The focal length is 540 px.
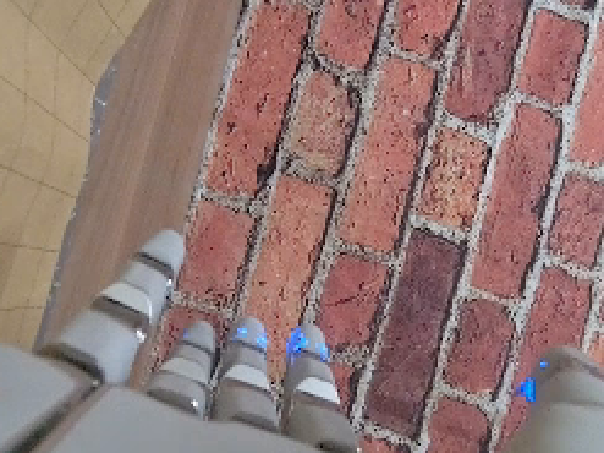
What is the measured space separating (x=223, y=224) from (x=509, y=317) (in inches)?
11.50

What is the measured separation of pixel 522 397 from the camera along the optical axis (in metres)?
0.520

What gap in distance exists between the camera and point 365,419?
506 millimetres

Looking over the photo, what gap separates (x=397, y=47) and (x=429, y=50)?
3.2 centimetres

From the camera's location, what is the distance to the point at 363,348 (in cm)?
51.5

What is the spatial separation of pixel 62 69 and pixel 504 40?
1.542 feet

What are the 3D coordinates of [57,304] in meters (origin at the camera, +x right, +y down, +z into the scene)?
(-0.121, 0.037, 0.267)

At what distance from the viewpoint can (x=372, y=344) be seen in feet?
1.694

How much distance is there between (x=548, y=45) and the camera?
57.1 cm

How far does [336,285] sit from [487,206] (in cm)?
16.7

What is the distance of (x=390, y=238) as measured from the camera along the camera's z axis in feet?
1.741

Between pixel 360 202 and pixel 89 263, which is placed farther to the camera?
pixel 360 202

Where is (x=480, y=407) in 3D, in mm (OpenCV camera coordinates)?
(174, 165, 514)

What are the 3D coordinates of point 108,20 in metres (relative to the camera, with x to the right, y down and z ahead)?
(-0.083, -0.080, 0.246)

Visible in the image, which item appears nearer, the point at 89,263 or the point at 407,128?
the point at 89,263

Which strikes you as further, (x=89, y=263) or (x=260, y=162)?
(x=260, y=162)

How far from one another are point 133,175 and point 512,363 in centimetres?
39.0

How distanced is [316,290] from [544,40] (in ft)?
1.077

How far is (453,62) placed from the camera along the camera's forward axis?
56.1cm

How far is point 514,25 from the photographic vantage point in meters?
0.571

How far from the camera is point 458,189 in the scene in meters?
0.542
